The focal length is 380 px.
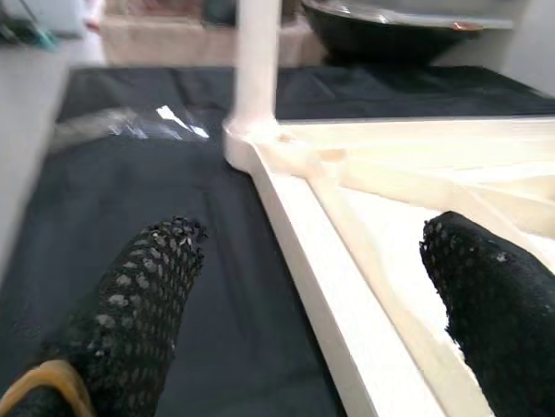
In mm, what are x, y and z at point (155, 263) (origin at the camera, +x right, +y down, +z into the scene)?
(-25, 11, 76)

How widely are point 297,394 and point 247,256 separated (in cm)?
9.5

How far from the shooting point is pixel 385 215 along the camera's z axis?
28.8 cm

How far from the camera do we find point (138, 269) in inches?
2.82

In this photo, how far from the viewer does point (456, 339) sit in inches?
3.27

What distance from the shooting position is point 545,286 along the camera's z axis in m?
0.065

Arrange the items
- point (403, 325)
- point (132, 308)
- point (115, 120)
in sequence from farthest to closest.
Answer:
point (115, 120) > point (403, 325) > point (132, 308)

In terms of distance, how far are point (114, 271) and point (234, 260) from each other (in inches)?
6.93

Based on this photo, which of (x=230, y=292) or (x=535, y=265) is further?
(x=230, y=292)

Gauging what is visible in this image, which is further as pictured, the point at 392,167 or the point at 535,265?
the point at 392,167

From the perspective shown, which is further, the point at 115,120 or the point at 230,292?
the point at 115,120

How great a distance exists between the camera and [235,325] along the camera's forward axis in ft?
0.679

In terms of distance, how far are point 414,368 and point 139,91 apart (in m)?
0.429

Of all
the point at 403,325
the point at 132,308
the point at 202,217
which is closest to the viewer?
the point at 132,308

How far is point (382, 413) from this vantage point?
0.154 m

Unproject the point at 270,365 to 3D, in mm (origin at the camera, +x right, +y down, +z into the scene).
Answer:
(-4, 80, 189)

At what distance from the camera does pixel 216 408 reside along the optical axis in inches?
6.73

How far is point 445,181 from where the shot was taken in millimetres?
298

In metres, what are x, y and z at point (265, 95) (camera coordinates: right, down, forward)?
(-0.010, -0.096, 0.314)

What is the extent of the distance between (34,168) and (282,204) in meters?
0.217

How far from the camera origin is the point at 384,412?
0.155 meters

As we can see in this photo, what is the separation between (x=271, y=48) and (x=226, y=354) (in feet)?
0.754

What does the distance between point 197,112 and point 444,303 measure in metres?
0.382
